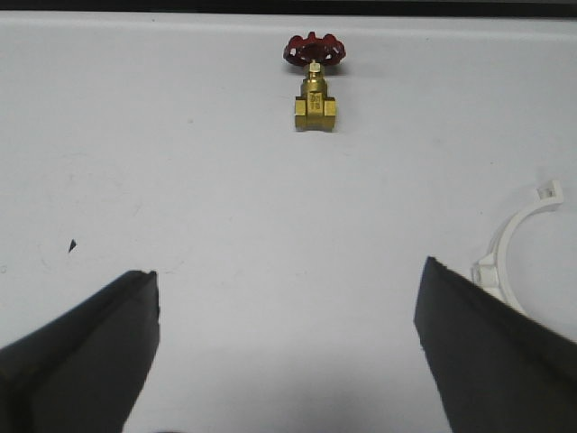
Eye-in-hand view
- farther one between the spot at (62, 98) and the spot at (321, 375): The spot at (62, 98).
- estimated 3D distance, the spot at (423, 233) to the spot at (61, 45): 36 cm.
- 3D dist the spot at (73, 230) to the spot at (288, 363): 19 cm.
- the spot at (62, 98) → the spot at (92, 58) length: 5 cm.
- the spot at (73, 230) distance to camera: 34 cm.
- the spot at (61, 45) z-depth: 41 cm.
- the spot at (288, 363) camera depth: 31 cm.
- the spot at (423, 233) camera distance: 35 cm.
